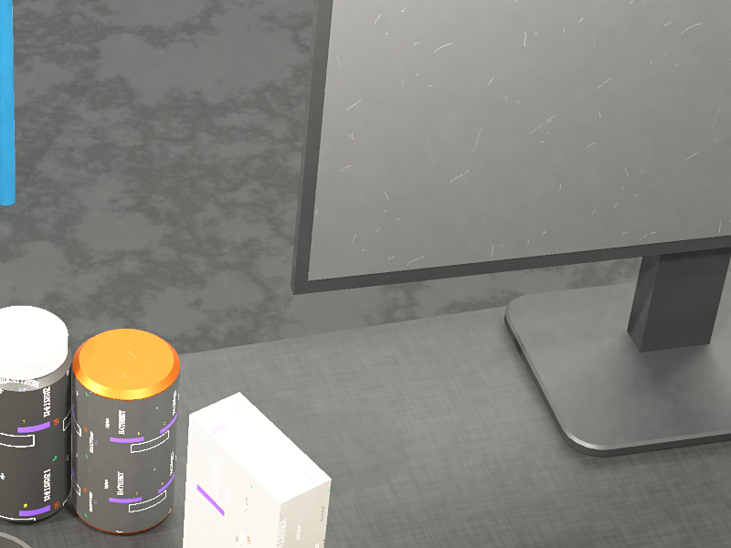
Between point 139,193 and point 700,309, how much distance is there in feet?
5.740

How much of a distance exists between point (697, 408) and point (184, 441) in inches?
14.13

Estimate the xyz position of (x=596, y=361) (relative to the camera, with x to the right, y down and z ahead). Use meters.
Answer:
(0.164, 0.062, 1.544)

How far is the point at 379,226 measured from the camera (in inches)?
55.17

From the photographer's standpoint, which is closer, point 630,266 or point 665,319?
point 665,319

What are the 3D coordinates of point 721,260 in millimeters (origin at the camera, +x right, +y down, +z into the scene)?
(250, -9, 1521)

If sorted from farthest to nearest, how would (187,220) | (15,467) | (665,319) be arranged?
1. (187,220)
2. (665,319)
3. (15,467)

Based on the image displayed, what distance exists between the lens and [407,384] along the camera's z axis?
1.523m

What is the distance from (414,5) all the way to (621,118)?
7.07 inches

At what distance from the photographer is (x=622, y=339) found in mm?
1566

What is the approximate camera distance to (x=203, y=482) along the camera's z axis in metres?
1.245

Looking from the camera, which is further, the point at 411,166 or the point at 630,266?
the point at 630,266

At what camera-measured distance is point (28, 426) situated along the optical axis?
132.7cm

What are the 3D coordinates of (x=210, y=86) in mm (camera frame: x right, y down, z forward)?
(-245, -297, 3431)

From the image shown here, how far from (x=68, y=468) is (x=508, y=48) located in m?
0.385

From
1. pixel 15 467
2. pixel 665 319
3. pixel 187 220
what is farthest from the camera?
pixel 187 220

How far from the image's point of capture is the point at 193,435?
1.235 metres

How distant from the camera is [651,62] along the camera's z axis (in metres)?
1.379

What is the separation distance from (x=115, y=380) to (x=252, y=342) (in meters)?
1.634

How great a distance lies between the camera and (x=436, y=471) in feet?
4.772

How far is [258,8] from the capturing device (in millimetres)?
3627

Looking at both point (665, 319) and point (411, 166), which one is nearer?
point (411, 166)

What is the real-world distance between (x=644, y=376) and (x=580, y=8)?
31.6 centimetres
